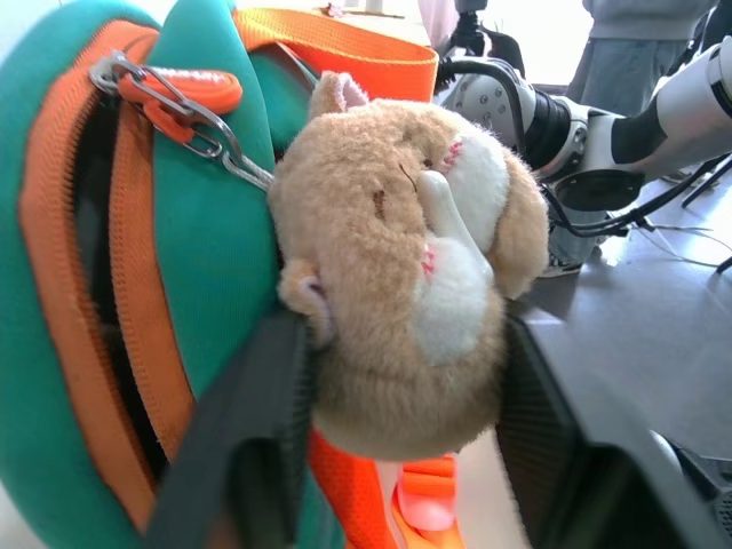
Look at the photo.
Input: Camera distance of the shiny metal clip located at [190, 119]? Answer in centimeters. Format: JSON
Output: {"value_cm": 8.6}
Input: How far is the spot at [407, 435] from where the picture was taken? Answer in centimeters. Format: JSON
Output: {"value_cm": 7.8}
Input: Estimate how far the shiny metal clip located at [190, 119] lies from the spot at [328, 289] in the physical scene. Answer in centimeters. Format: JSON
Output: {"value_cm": 4.3}
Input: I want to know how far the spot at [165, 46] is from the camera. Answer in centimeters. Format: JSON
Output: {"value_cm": 9.4}
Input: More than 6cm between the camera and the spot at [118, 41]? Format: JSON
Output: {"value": true}
